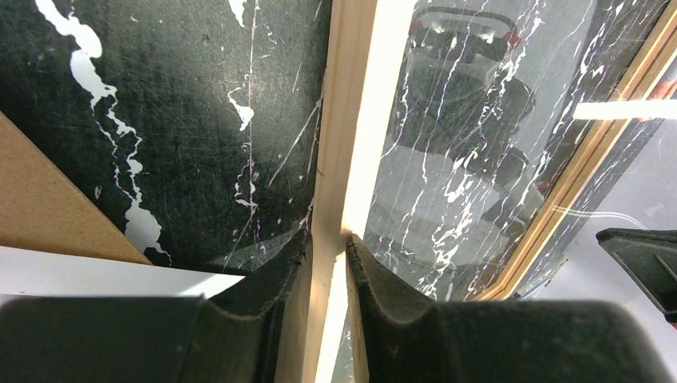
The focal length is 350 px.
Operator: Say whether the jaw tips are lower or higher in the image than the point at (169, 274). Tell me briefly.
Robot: In the image, the jaw tips appear higher than the point at (169, 274).
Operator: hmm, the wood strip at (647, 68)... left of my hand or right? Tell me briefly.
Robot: Right, as far as I can tell.
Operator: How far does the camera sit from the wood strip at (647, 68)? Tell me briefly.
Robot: The depth is 12.6 in.
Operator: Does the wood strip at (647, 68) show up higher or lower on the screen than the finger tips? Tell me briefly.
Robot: The wood strip at (647, 68) is higher in the photo.
